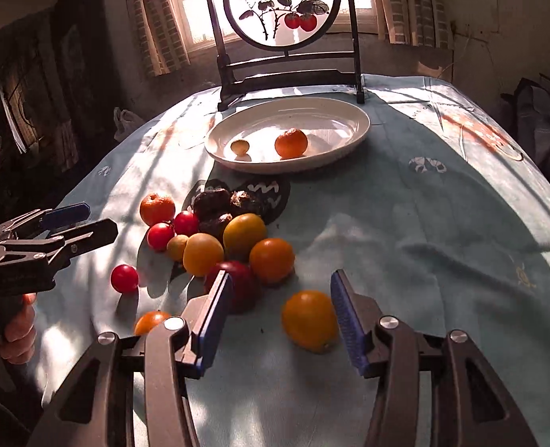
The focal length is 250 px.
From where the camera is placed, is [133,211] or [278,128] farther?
[278,128]

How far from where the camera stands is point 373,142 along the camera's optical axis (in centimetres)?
32.3

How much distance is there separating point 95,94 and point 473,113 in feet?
6.40

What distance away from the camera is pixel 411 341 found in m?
0.06

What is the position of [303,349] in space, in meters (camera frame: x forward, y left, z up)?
(0.154, -0.019, -0.088)

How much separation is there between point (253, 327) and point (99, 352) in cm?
13.0

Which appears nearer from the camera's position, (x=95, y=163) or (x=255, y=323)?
(x=255, y=323)

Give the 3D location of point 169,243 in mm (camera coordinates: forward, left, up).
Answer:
(230, 106, -20)

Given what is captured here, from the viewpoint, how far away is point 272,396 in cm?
13.1

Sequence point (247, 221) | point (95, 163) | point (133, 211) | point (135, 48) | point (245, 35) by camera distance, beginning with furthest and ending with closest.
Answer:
point (95, 163)
point (135, 48)
point (245, 35)
point (133, 211)
point (247, 221)

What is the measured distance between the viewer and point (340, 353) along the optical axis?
146 millimetres

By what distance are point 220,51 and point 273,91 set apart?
19.5 centimetres

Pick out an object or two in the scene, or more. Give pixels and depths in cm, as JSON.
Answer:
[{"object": "small yellow-green fruit", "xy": [241, 146], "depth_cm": 33.8}, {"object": "orange-yellow fruit", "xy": [310, 325], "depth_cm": 14.1}, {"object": "light blue cloth", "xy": [446, 233], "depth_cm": 18.6}, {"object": "white plate", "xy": [342, 114], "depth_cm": 38.4}, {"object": "orange", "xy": [290, 142], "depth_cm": 29.9}]

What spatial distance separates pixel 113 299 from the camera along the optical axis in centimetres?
21.2

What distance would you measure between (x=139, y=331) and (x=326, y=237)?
0.18m

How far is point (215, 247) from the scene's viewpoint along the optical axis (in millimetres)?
210

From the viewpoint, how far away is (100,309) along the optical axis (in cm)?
19.8

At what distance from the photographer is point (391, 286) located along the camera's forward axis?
171mm
